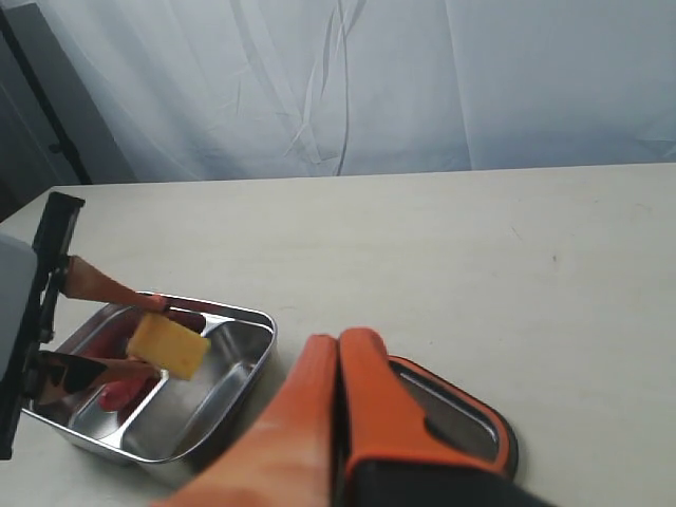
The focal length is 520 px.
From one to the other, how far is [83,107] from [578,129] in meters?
0.822

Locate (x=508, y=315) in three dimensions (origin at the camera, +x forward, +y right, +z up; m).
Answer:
(0.475, 0.156, -0.077)

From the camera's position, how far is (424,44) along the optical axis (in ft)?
2.246

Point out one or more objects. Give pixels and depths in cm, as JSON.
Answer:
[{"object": "cheese", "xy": [167, 345], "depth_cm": 42.0}]

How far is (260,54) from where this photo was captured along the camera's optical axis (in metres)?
0.768

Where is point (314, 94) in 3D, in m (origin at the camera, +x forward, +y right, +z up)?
(0.781, -0.034, 0.205)

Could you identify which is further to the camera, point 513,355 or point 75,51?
point 75,51

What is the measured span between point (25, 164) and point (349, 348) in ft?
3.950

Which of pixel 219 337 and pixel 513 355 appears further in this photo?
pixel 219 337

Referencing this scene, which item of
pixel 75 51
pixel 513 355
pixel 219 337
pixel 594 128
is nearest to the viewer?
pixel 513 355

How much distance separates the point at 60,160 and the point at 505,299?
36.87 inches

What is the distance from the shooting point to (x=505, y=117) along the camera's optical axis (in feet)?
2.331

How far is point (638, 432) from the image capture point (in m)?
0.357

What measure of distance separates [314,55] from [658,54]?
427 millimetres

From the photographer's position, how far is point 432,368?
44.7 cm

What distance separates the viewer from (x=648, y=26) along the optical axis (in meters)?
0.588

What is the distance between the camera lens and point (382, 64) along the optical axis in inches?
28.30

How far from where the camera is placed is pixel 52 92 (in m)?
0.956
